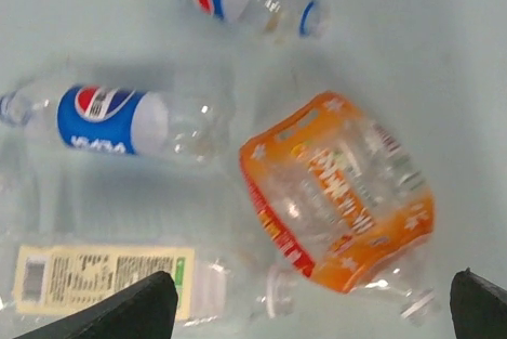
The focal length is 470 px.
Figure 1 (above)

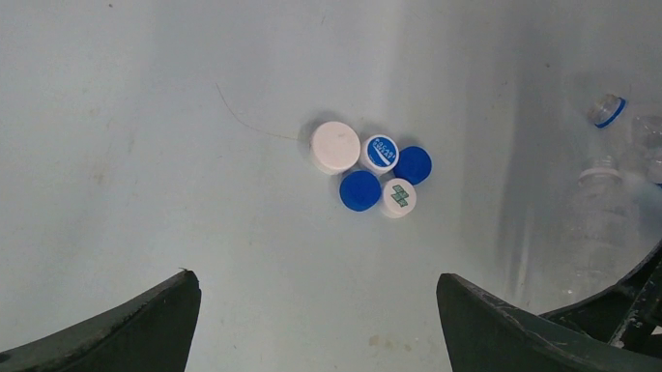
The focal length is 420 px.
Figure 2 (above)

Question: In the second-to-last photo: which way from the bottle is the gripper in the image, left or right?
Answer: Right

